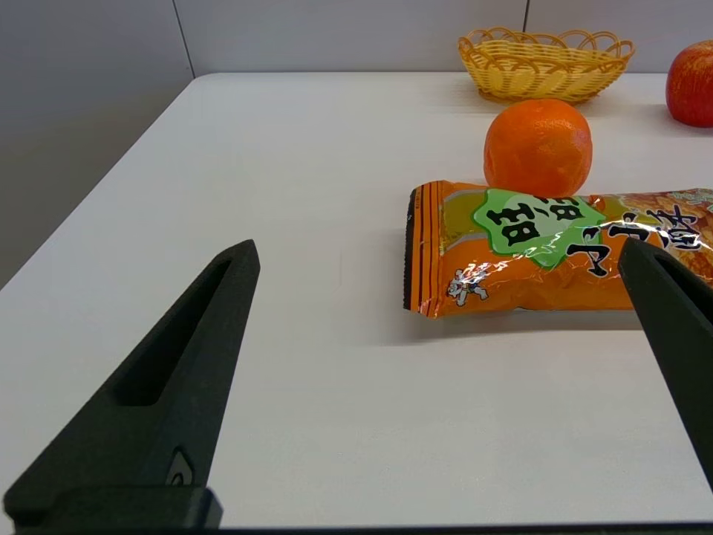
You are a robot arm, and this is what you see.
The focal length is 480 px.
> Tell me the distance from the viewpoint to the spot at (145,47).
60.5 cm.
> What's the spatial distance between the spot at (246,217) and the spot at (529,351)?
22.4 cm.
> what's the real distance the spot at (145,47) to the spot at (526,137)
50.3 cm.
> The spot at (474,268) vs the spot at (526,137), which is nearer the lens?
The spot at (474,268).
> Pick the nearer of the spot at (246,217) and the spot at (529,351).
The spot at (529,351).
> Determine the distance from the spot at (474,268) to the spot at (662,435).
11.9 cm.
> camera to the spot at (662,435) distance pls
20.6 cm.
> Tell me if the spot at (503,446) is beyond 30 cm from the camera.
No.
